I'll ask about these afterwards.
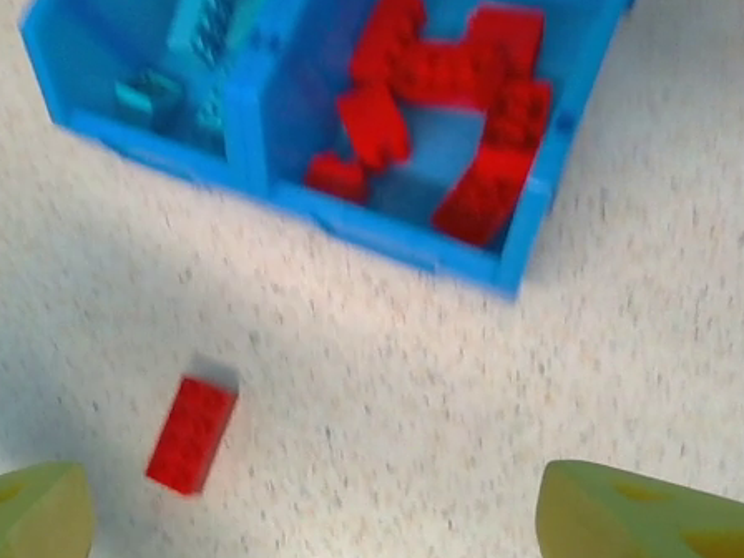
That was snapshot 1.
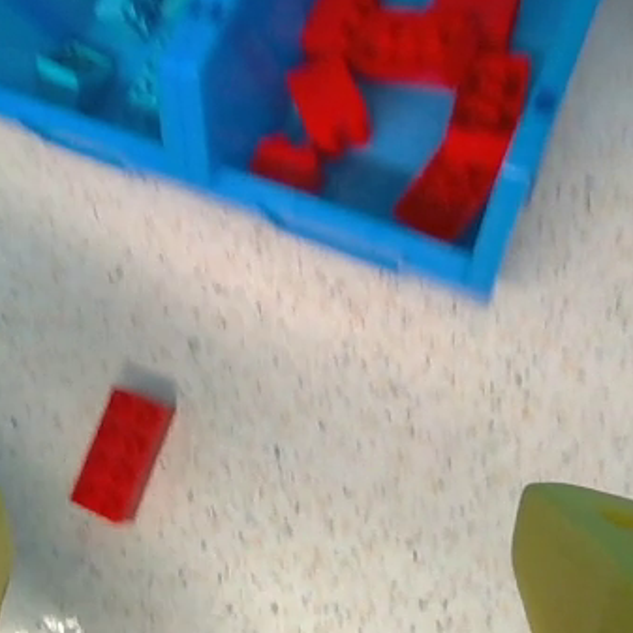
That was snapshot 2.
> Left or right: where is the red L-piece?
left
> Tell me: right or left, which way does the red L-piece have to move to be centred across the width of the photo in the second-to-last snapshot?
right
